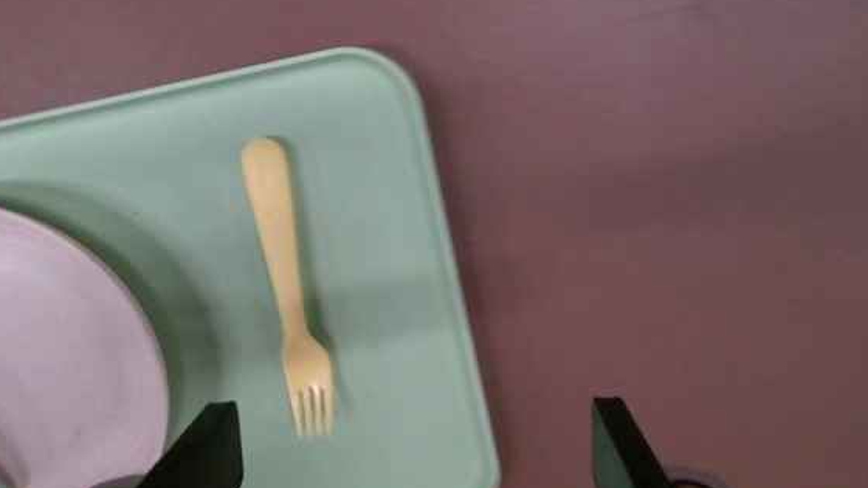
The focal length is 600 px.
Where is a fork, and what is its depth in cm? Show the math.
Pixel: (285, 281)
Edges: (260, 138), (322, 435)
Apparent size = sqrt((322 - 260)^2 + (435 - 138)^2) = 303 px
Real size: about 16.5 cm
Depth = focal length * real size / apparent size = 600 * 16.5 / 303 = 32.7 cm
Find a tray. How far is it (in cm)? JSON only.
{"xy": [405, 281], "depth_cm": 30.9}
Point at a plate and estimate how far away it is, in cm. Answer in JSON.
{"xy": [33, 358], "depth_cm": 31.6}
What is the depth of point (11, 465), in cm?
32.9
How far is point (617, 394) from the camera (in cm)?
32.5
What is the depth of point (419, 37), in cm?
28.6
